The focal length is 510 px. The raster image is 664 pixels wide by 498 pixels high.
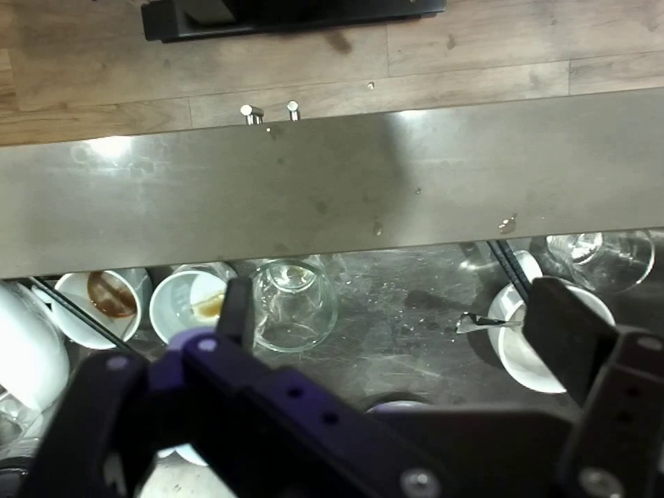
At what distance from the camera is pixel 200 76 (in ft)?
3.958

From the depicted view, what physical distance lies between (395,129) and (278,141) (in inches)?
3.09

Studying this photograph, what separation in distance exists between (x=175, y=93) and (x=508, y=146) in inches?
41.21

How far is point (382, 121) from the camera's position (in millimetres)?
343

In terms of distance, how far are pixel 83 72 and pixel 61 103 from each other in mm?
93

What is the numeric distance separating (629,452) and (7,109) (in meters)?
1.460

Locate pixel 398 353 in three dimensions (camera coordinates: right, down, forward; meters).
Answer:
(0.075, 0.121, 0.590)

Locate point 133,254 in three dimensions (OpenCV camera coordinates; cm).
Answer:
(-14.2, 0.4, 35.4)

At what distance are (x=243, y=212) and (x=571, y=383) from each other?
0.255 meters

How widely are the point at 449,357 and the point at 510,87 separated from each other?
859 millimetres

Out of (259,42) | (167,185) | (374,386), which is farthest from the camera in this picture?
(259,42)

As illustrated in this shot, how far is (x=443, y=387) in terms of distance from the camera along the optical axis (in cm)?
60.1

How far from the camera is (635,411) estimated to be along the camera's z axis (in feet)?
0.283

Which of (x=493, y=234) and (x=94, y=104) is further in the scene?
(x=94, y=104)

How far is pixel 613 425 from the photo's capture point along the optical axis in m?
0.083

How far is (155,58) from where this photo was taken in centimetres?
119.4

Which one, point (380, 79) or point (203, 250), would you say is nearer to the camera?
point (203, 250)

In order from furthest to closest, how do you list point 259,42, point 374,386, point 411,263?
point 259,42
point 374,386
point 411,263

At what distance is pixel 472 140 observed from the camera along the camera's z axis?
34.6cm

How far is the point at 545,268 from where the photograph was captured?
55.2 centimetres

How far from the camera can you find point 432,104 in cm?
123.3

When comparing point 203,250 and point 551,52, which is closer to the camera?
point 203,250

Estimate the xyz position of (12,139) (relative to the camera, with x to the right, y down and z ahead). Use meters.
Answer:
(-0.799, -0.275, 1.222)
